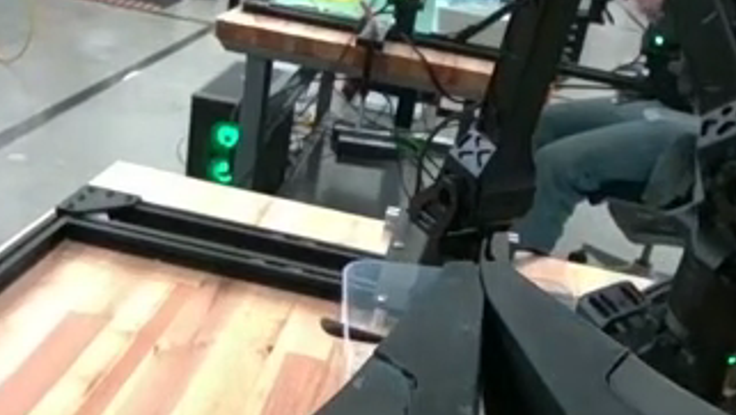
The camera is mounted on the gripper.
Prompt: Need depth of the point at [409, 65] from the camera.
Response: 1.68 metres

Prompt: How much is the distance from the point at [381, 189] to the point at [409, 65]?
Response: 1.10 metres

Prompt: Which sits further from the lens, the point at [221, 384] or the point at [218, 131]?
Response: The point at [218, 131]

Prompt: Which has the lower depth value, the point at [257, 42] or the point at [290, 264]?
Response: The point at [290, 264]

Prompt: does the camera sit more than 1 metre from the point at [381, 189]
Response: Yes

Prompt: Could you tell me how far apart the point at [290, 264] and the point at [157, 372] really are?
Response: 0.18 metres

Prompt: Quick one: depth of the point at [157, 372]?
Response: 0.58 metres

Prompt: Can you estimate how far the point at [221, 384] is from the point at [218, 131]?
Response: 1.73 metres

